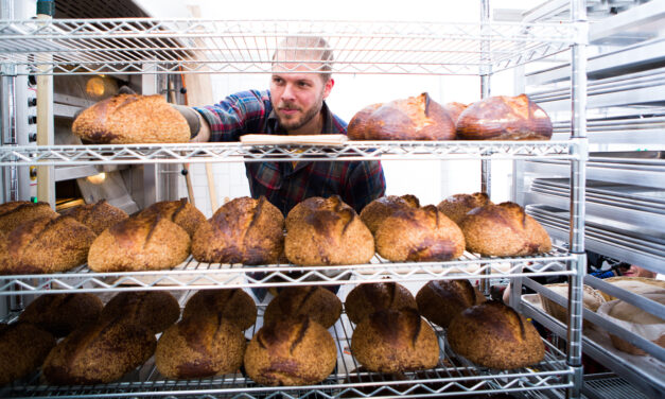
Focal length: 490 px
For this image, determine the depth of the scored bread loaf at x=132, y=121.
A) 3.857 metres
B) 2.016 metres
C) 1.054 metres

C

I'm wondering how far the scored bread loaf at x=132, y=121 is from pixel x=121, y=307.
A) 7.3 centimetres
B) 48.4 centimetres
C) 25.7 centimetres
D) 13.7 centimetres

B

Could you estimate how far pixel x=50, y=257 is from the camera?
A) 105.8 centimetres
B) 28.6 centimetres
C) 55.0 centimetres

A

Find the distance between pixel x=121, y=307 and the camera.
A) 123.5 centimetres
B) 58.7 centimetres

A

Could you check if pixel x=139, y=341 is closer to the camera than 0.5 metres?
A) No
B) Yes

A

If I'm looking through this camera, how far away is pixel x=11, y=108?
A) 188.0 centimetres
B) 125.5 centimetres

B

